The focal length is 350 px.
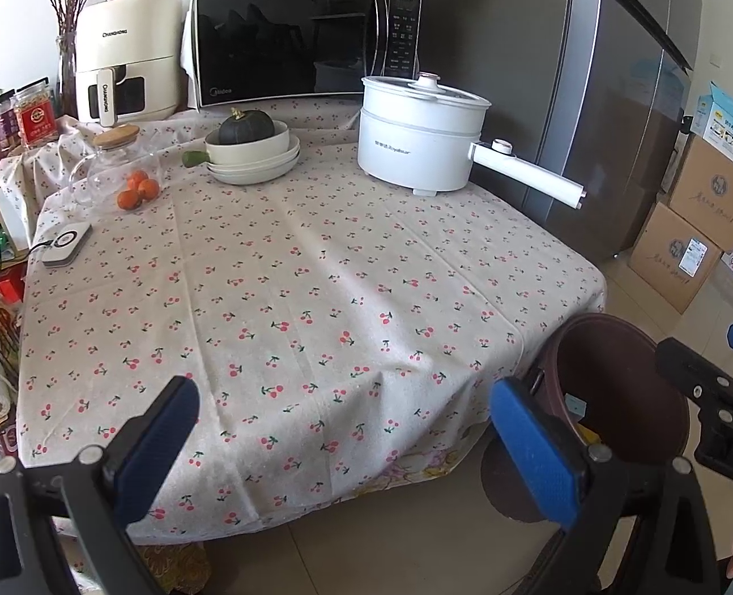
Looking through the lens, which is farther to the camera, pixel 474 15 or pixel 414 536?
pixel 474 15

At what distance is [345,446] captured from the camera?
0.28 m

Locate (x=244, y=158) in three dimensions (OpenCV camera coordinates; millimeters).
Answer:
(-194, -224, 504)

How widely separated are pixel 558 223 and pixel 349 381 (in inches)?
25.67

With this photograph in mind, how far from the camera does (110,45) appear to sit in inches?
15.34

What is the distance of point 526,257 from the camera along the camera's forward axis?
46.7cm

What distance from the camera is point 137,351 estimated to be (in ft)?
0.93

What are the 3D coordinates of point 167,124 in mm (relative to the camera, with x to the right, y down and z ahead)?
(-381, -333, 534)

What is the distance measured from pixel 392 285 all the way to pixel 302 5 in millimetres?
537

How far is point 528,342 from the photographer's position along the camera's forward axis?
0.35 m

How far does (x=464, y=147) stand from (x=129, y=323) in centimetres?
54.9

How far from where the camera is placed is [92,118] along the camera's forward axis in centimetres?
47.2

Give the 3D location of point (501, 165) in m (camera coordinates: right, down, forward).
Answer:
(0.227, -0.217, 0.521)

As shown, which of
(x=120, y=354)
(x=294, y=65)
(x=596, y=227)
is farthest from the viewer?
(x=596, y=227)

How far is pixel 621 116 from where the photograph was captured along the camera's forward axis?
22.07 inches

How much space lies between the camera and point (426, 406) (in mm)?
291

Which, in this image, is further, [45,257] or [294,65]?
[294,65]

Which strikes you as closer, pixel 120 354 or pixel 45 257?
pixel 120 354

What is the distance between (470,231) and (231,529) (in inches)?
19.17

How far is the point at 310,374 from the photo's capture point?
299 mm

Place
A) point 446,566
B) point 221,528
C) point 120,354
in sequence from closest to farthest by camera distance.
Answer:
point 221,528 → point 120,354 → point 446,566

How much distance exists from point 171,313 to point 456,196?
502mm

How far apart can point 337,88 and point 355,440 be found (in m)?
0.64
